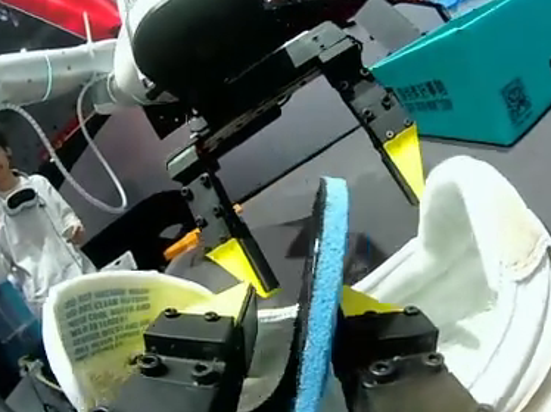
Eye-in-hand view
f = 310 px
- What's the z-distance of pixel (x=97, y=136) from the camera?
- Approx. 243.0 centimeters.
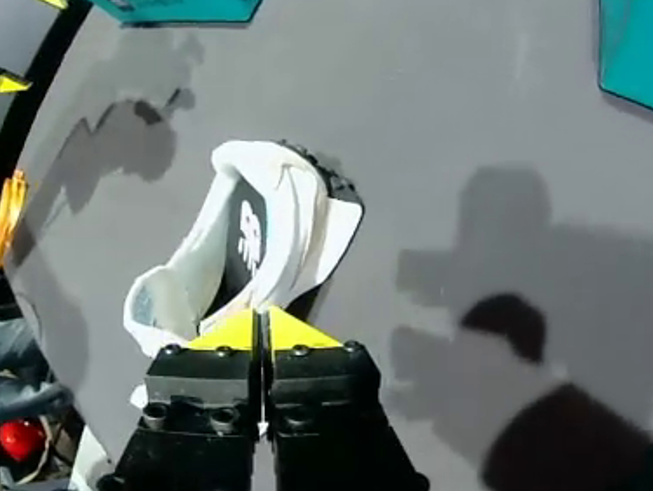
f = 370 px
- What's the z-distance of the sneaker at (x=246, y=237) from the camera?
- Approx. 26.7 centimeters.
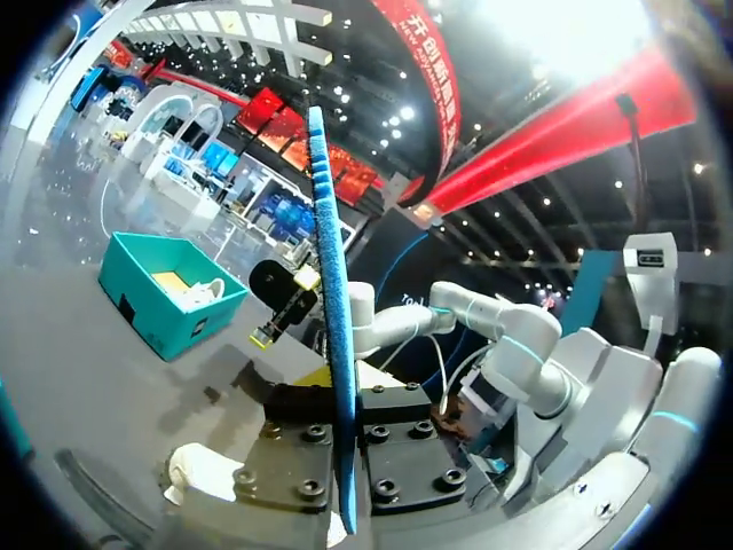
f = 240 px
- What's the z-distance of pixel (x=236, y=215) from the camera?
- Approx. 611.0 centimeters.
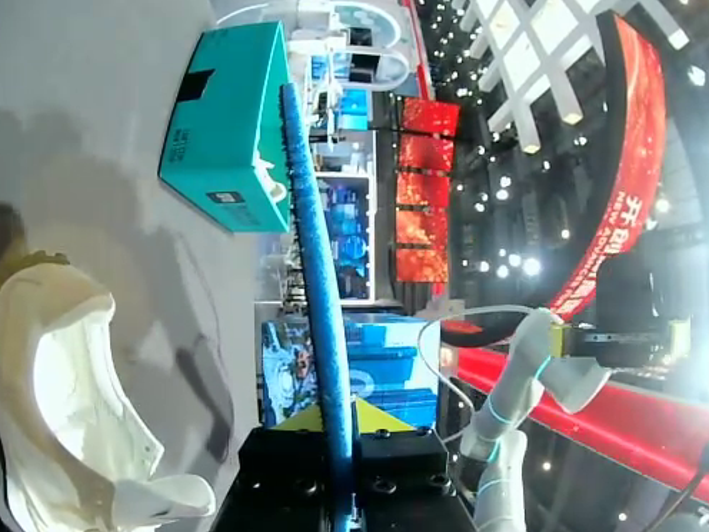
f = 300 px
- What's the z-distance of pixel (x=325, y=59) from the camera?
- Approx. 506.7 centimeters.
